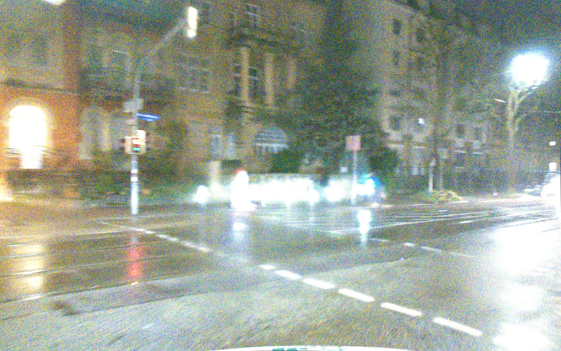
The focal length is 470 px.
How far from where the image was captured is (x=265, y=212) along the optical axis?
21031 mm

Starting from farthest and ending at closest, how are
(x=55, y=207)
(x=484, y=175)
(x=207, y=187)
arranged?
(x=484, y=175) → (x=207, y=187) → (x=55, y=207)

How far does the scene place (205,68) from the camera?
2975cm

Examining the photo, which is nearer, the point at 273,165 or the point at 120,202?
the point at 120,202

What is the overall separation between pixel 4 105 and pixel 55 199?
588 cm

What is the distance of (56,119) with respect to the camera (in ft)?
77.8

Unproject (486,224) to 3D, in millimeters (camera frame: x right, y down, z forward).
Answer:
(5774, 1410, 13558)

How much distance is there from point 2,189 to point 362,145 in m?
18.9

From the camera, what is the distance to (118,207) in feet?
65.0

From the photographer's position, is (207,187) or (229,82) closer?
(207,187)

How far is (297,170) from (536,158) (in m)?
49.3

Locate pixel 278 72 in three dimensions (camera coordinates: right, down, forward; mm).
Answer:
(-483, -6807, 33717)

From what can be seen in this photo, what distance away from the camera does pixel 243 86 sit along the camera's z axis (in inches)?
1163

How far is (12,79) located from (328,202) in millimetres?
16768

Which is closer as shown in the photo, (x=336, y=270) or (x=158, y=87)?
(x=336, y=270)

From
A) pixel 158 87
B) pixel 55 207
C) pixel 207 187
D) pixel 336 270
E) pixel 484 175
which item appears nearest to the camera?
pixel 336 270

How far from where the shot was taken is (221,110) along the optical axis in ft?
100.0

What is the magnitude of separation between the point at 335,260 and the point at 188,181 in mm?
15731

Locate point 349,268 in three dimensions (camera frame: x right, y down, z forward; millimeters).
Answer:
(1021, 1461, 7533)

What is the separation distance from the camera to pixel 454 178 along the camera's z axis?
126 feet

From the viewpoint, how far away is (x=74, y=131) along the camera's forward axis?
24342mm

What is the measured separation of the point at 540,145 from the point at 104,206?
63.1m

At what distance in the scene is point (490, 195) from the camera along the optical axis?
116ft
